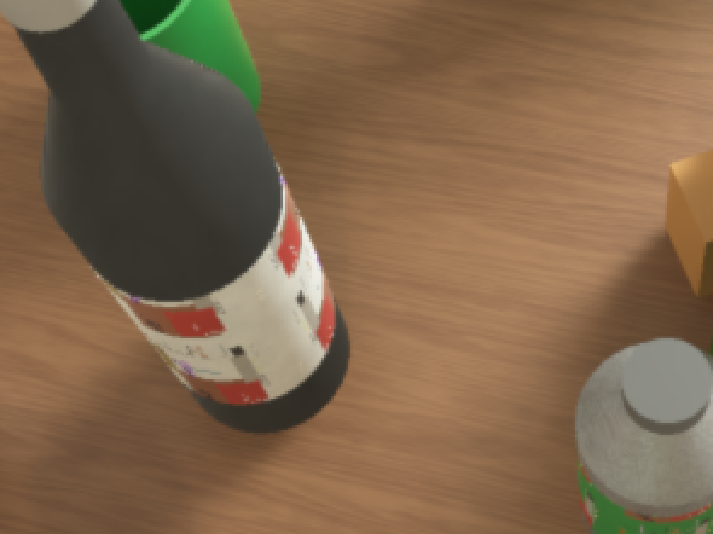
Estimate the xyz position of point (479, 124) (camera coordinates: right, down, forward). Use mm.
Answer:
(58, -67, 711)

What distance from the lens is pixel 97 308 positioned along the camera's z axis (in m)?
0.702

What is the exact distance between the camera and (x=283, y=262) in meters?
0.551

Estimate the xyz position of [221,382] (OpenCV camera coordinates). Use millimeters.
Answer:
(-54, 47, 605)

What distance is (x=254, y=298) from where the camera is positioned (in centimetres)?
54.8

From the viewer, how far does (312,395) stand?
64.6 cm

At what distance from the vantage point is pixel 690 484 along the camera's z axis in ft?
1.689

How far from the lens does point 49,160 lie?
49.2 centimetres

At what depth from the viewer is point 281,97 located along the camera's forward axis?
0.734 metres

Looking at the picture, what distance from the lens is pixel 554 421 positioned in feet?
2.118

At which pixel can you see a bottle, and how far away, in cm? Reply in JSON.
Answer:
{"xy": [167, 184], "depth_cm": 47.9}
